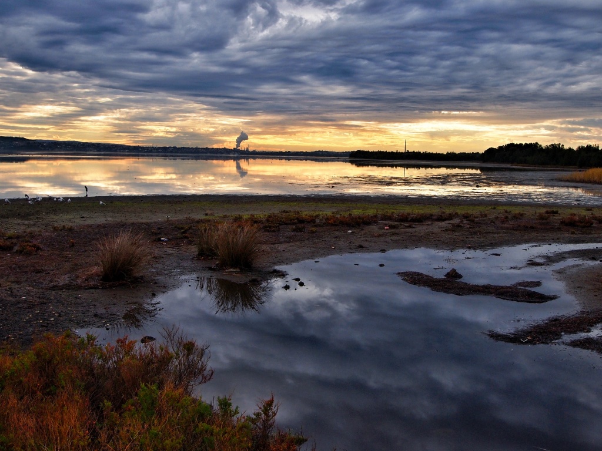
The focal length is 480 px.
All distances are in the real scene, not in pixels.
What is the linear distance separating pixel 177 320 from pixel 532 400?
505 centimetres

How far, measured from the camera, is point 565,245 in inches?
558

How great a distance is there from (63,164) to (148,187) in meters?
51.2

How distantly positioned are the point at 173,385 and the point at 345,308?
4.23 meters

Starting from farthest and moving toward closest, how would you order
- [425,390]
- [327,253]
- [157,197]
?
[157,197] → [327,253] → [425,390]

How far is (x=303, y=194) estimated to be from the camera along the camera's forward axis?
31.2 m

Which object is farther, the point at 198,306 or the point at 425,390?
the point at 198,306

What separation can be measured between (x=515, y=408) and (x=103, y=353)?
173 inches

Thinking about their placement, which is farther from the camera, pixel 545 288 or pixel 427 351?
pixel 545 288

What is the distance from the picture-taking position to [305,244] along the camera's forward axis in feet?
45.3

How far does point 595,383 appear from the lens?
5.70 m

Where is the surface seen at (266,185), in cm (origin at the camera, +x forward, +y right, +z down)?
(3944, -286, -324)

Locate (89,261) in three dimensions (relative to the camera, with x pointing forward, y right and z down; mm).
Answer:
(11086, -4869, 817)

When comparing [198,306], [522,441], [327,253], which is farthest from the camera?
[327,253]

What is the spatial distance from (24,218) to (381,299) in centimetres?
1506

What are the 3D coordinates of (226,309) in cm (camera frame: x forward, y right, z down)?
(827, -129, 145)

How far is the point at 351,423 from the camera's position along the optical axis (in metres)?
4.82

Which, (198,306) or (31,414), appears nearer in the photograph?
(31,414)

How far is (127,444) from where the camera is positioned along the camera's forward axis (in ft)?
11.5

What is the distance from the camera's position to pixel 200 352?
5.74m

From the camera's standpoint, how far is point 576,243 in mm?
14469

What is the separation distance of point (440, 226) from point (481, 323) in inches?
387

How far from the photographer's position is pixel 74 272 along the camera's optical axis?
10016mm
